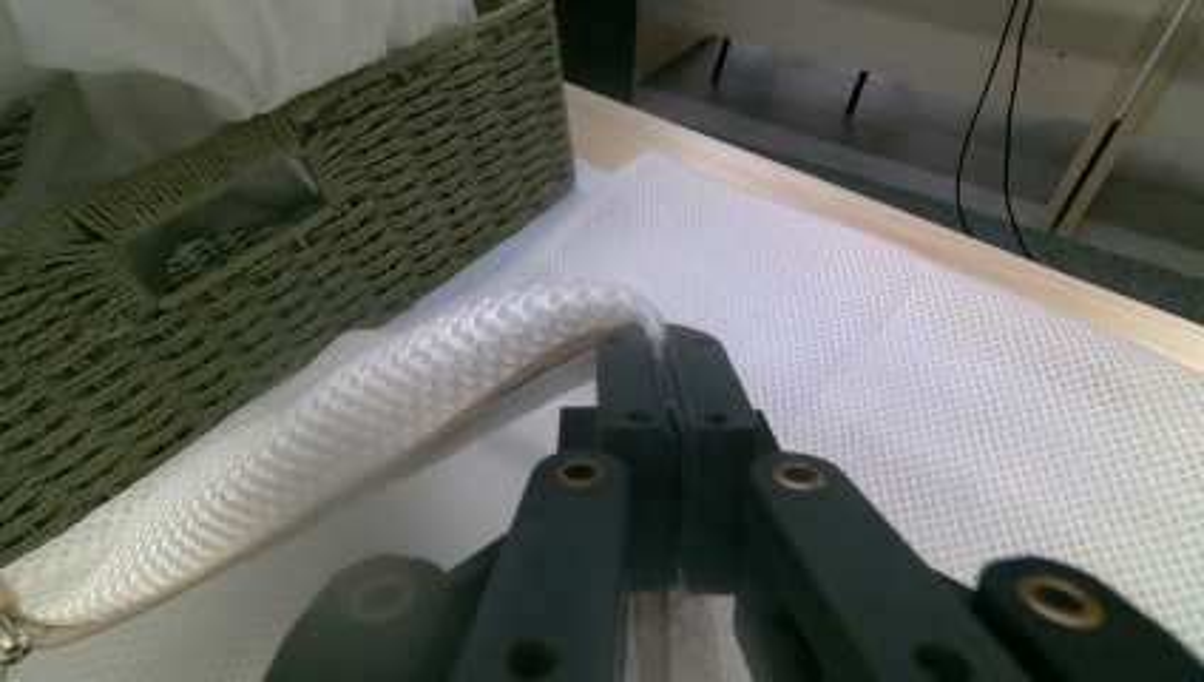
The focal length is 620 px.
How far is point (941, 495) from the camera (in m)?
0.23
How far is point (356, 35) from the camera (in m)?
0.26
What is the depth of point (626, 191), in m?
0.37
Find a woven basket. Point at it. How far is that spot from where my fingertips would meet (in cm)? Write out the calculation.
Where the fingertips would meet: at (649, 376), depth ≈ 11.2 cm
Woven basket: at (427, 140), depth ≈ 30.9 cm
Forward = object depth - fingertip depth = 30.9 - 11.2 = 19.7 cm
Right of the fingertips ≈ -9.6 cm
Down from the fingertips ≈ -10.6 cm
Straight-line distance = sqrt(forward^2 + right^2 + down^2) = sqrt(19.7^2 + (-9.6)^2 + (-10.6)^2) = 24.3 cm
